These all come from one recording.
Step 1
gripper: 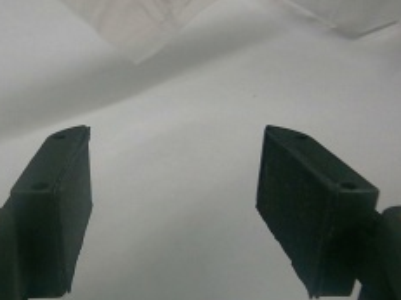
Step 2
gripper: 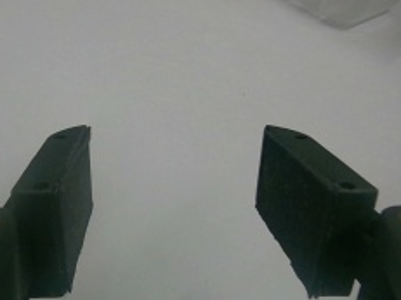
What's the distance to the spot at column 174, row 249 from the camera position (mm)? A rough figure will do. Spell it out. One hundred sixty-nine millimetres.
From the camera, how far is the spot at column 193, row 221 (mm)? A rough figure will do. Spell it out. One hundred eighty-three millimetres.
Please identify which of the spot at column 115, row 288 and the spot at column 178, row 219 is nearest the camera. The spot at column 115, row 288.
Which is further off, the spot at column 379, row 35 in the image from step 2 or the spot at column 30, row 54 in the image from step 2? The spot at column 379, row 35 in the image from step 2.
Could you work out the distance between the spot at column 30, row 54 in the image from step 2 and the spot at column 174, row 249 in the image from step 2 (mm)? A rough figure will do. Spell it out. One hundred seventy-one millimetres.
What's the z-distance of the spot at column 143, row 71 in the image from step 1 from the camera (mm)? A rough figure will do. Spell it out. Two hundred seventy-seven millimetres.
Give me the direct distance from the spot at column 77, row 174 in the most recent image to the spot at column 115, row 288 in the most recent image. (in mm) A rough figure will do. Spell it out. Seventy-six millimetres.
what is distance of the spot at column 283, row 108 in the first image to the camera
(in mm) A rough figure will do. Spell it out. Two hundred eighty-nine millimetres.
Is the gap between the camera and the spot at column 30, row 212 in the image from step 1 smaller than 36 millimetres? No.
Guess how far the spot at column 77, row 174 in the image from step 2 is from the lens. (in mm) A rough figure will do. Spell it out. Ninety millimetres.
